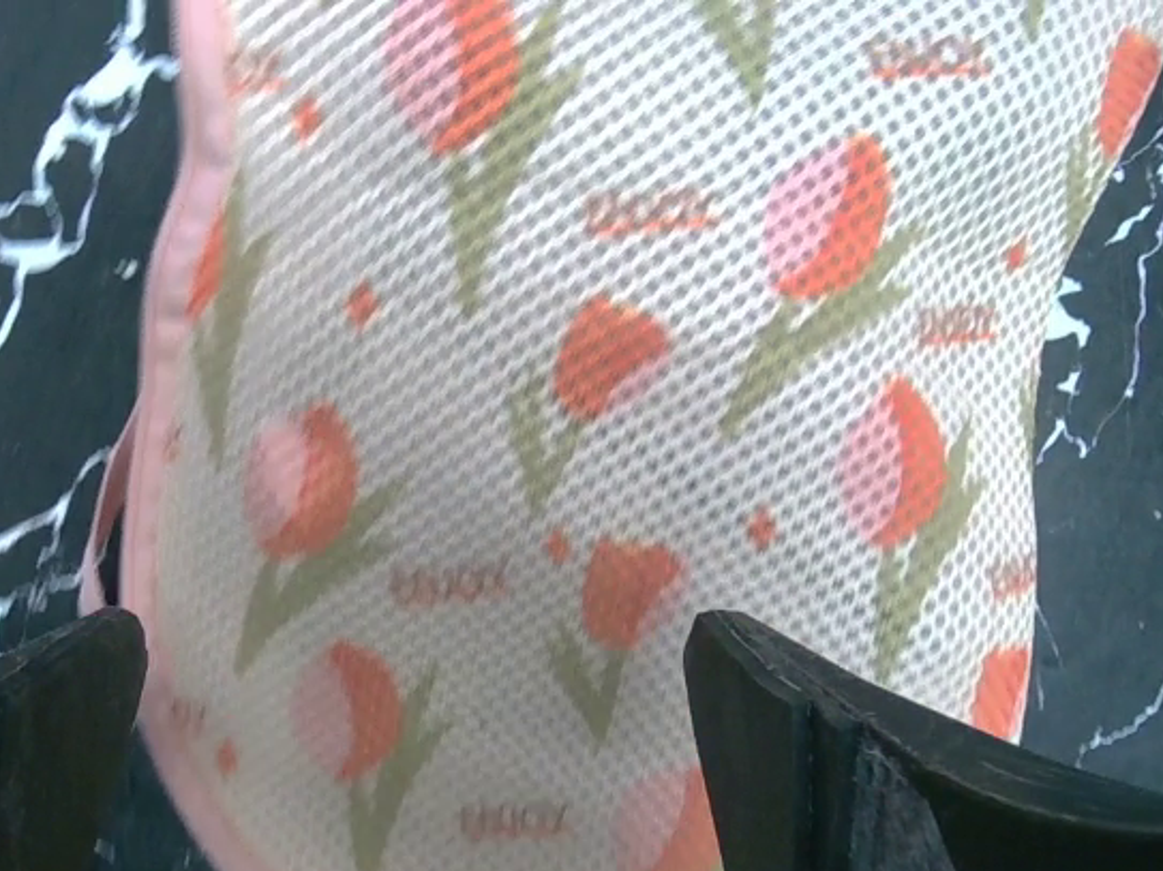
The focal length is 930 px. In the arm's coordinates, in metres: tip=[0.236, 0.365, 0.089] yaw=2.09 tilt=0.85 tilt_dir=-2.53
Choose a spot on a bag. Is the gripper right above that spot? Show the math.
Bag: pixel (605, 268)
Going straight down, the gripper lands at: (431, 610)
Error right in the image: about 0.031 m
Error up in the image: about 0.060 m
Image right, in the arm's axes = (cos(yaw), sin(yaw)) = (cos(2.09), sin(2.09)) = (-0.496, 0.868)
Image up, in the arm's axes = (-sin(yaw), cos(yaw)) = (-0.868, -0.496)
Move = error right * image right + error up * image up = 0.031 * (-0.496, 0.868) + 0.060 * (-0.868, -0.496) = (-0.067, -0.003) m
Goal = tip + move = (0.236, 0.365) + (-0.067, -0.003) = (0.169, 0.362) m
Distance to move = sqrt((-0.067)^2 + (-0.003)^2) = 0.067 m
Lined up (within 0.02 m)? 0.067 >= 0.02, so no
